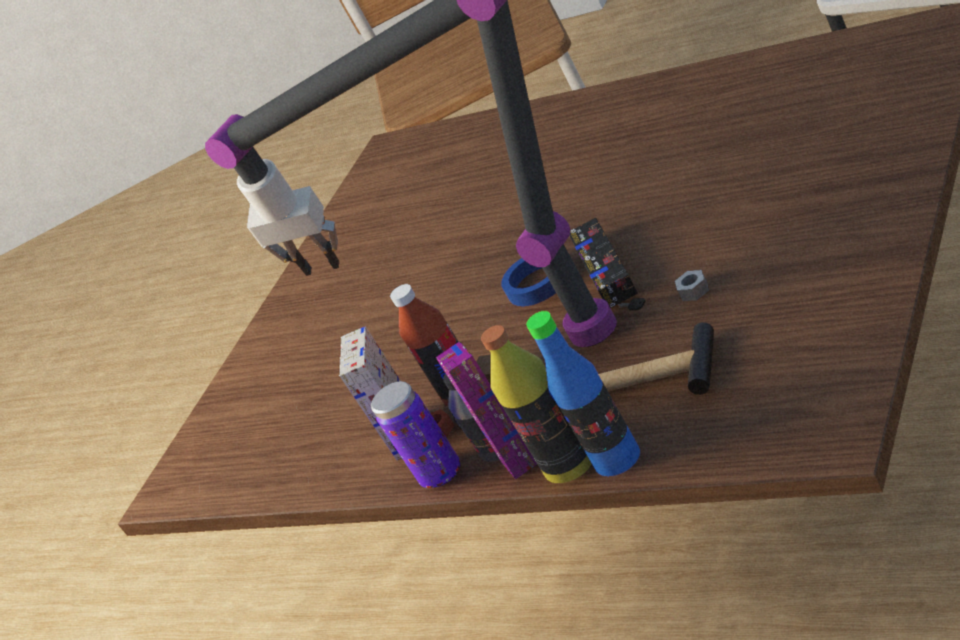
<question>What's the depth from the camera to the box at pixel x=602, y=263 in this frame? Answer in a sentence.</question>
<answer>The distance from the camera to the box at pixel x=602, y=263 is 7.3 feet.</answer>
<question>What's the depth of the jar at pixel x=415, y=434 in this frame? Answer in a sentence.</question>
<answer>The distance from the camera to the jar at pixel x=415, y=434 is 6.6 feet.</answer>
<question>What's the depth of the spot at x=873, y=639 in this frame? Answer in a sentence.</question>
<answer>The distance from the camera to the spot at x=873, y=639 is 7.7 feet.</answer>
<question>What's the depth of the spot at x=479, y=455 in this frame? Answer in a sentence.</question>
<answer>The distance from the camera to the spot at x=479, y=455 is 6.7 feet.</answer>
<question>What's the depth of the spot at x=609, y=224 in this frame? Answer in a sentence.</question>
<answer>The distance from the camera to the spot at x=609, y=224 is 7.8 feet.</answer>
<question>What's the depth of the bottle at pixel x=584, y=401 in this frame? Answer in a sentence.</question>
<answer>The distance from the camera to the bottle at pixel x=584, y=401 is 6.1 feet.</answer>
